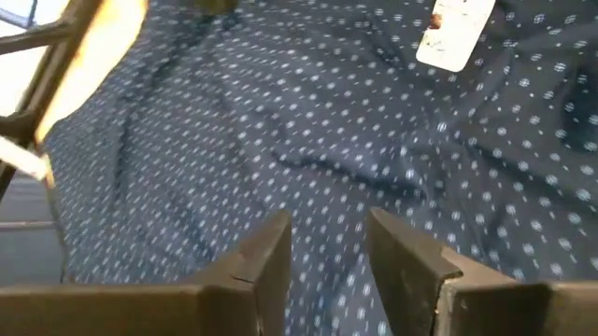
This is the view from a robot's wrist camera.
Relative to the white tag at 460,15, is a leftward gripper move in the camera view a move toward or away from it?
away from
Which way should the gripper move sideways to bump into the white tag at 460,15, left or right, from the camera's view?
right
